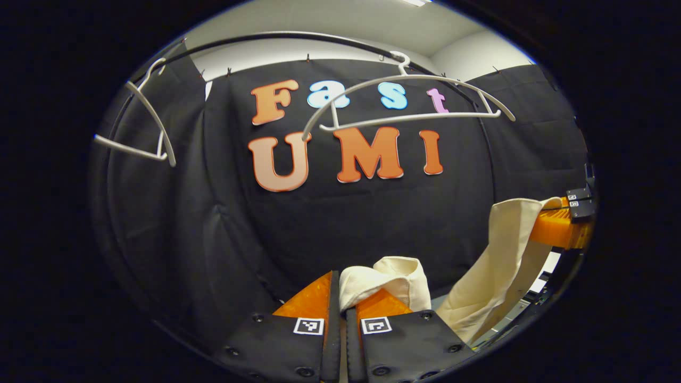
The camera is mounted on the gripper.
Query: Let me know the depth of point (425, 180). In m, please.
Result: 0.774m
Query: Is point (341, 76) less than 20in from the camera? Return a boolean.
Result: false
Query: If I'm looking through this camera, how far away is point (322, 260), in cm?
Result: 81.1cm
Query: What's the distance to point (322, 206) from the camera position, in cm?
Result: 78.5cm
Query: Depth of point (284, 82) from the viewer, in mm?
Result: 759mm
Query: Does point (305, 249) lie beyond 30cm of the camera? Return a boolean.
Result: true
